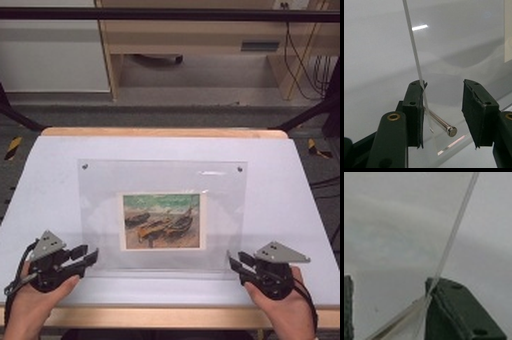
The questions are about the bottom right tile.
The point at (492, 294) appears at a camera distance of 17.1 centimetres.
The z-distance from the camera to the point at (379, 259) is 18.4 centimetres.
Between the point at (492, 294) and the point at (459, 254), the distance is 2.7 centimetres.
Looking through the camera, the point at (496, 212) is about 20.6 centimetres away.
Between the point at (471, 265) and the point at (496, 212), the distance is 4.0 centimetres.
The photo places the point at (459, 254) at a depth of 18.5 centimetres.
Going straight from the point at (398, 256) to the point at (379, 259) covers 0.9 centimetres.
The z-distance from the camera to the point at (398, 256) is 18.5 centimetres.
